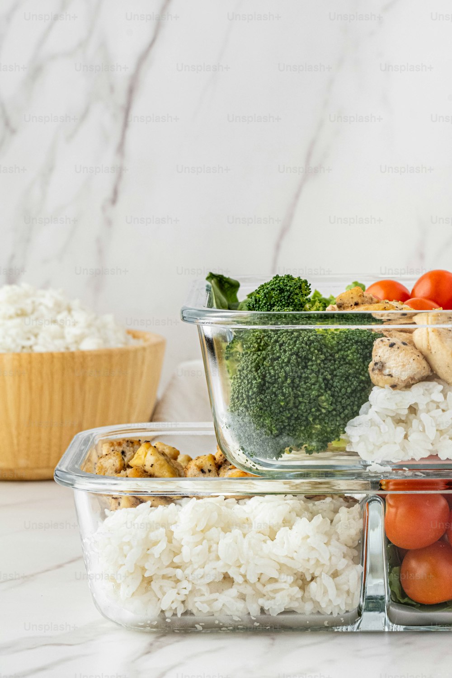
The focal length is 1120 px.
what depth is the grilled chicken piece located at (397, 363) at
[inches] Number only.
Answer:
18.2
How do the cherry tomato located at (389, 290) and the mound of white rice located at (232, 557) compare, which is closer to the camera?
Answer:
mound of white rice
Please tell me the depth of the spot at pixel (450, 406) as seen from the camera. [inches] Number only.
Answer:
18.4
how far is the spot at pixel (231, 568) from the green broccoli located at (295, 370) in real life
[inches] Number only.
Answer:
3.6
How far away from the viewer does the green broccoli located at (295, 370) sit, in inches? Number only.
Answer:
18.7
